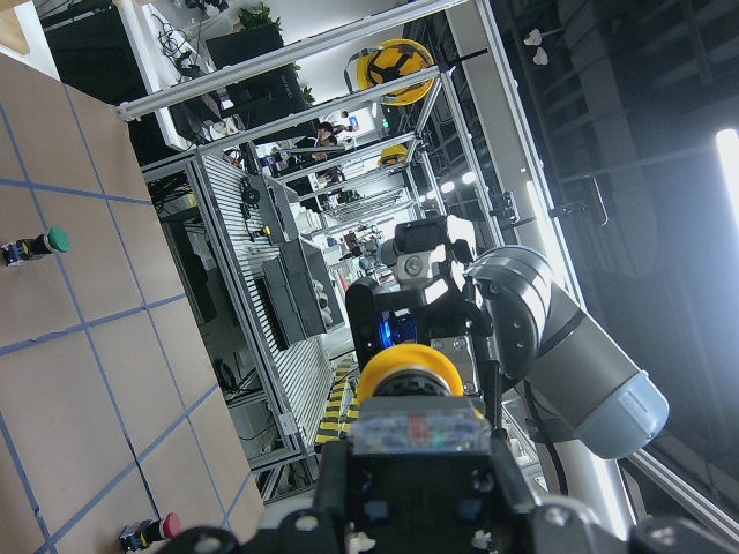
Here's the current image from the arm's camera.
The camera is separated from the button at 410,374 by 181 mm.
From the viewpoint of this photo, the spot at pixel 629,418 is 463 mm away.
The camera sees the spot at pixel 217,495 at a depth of 1064 mm.
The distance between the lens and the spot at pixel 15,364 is 668 mm.
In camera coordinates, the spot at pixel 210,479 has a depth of 1060 mm.
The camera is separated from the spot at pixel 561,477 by 529 mm.
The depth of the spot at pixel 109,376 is 853 mm.
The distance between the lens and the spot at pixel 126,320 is 957 mm.
